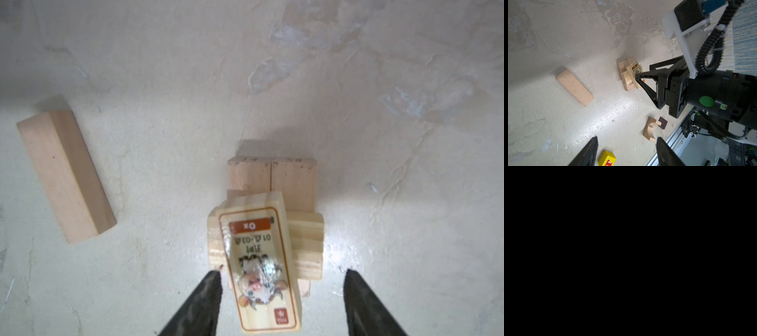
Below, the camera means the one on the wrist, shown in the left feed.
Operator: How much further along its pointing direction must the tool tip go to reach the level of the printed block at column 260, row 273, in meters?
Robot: 0.009 m
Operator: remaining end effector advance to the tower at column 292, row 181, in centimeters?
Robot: 4.4 cm
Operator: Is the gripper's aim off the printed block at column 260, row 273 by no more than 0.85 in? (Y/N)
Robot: Y
